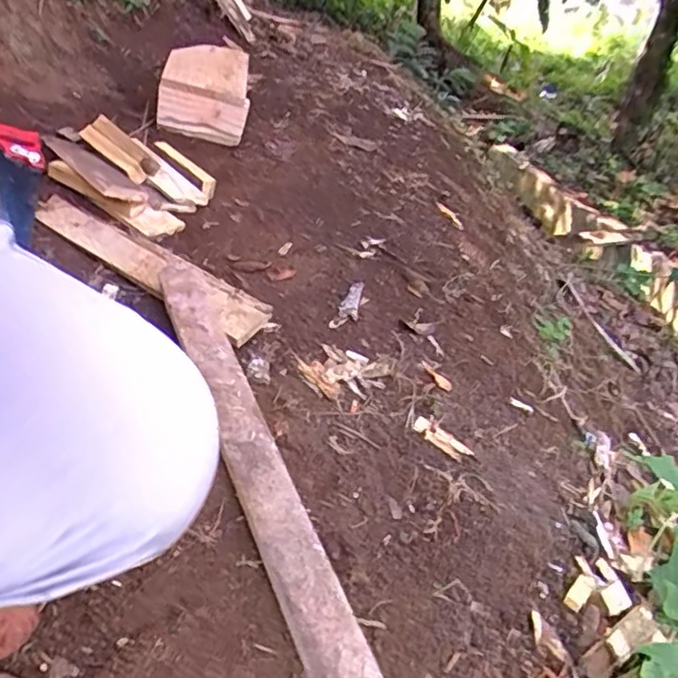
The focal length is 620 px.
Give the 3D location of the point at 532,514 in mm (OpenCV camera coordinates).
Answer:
(289, 262, 929)

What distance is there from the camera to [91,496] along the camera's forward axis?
1.018 feet

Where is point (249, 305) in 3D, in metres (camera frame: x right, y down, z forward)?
(-0.136, -0.051, 0.948)

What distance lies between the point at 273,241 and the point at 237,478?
62.5 centimetres

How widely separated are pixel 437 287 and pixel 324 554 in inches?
29.03

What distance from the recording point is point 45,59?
1566 mm

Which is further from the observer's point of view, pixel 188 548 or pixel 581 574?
pixel 581 574

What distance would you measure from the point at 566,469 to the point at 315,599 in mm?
649

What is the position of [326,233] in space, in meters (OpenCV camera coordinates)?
(-0.027, -0.225, 1.325)

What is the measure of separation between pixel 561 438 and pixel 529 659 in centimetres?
54.9

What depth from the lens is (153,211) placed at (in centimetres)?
118.4

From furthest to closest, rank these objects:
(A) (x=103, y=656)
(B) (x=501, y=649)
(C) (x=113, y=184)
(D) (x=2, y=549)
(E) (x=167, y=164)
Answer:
(E) (x=167, y=164)
(C) (x=113, y=184)
(B) (x=501, y=649)
(A) (x=103, y=656)
(D) (x=2, y=549)

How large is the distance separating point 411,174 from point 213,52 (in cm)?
65.3

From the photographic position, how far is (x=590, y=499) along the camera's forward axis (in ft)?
3.644

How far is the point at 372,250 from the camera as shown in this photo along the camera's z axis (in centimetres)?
131.0

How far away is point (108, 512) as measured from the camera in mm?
314

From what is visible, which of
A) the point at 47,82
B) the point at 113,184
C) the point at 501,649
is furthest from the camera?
the point at 47,82

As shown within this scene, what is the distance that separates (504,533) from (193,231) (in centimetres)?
77.3

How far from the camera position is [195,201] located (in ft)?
4.128

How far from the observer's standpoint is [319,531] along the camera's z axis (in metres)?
0.697

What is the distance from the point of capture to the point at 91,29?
1.798m

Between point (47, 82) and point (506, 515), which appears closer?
point (506, 515)
